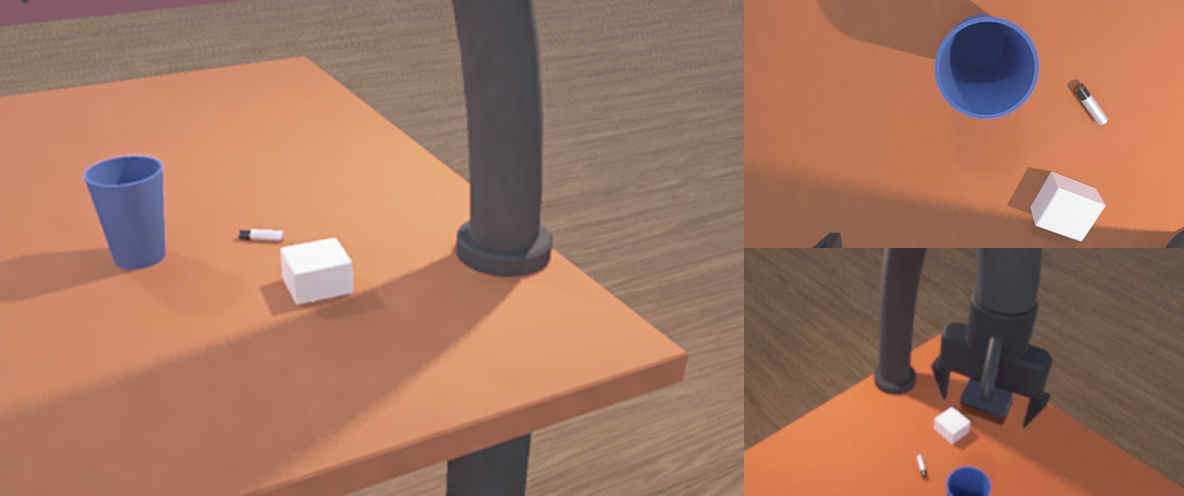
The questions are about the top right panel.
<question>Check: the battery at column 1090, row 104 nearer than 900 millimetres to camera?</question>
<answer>Yes</answer>
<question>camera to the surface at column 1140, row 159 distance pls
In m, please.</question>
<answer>Approximately 0.389 metres</answer>
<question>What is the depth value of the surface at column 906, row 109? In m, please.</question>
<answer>Approximately 0.366 metres</answer>
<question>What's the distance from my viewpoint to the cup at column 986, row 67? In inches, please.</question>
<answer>Approximately 13.6 inches</answer>
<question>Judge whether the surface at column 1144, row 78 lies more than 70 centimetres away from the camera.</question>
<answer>No</answer>
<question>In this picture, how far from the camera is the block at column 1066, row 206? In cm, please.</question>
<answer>Approximately 37.2 centimetres</answer>
